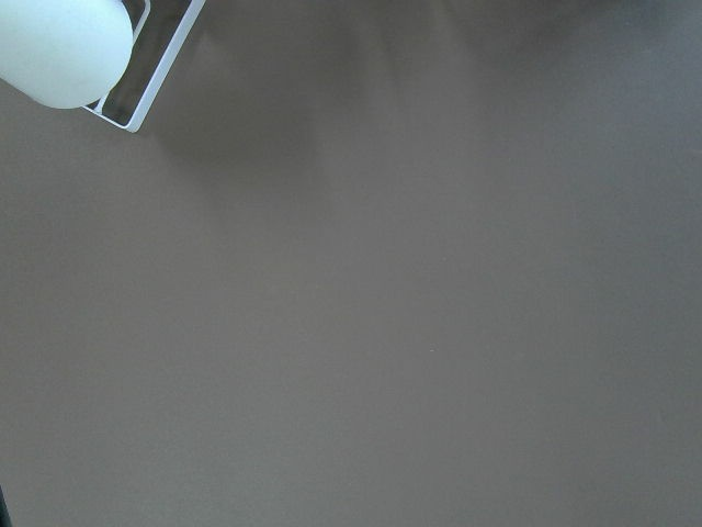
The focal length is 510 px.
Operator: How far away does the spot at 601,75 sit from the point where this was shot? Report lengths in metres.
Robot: 0.350
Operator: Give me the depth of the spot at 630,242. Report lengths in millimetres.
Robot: 352
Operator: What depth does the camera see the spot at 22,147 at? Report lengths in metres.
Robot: 0.369
